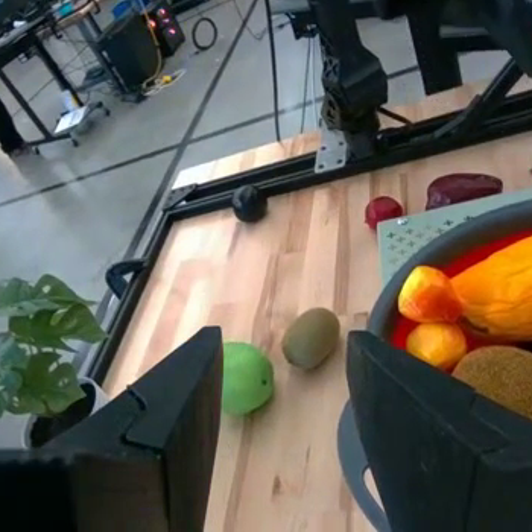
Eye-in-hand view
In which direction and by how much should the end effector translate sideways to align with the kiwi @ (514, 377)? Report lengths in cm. For the kiwi @ (514, 377): 11.5 cm right.
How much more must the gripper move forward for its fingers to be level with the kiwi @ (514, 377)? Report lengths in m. Still 0.096 m.
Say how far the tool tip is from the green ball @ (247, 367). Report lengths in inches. It measures 15.8 in.
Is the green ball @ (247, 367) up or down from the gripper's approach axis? The gripper should go down.
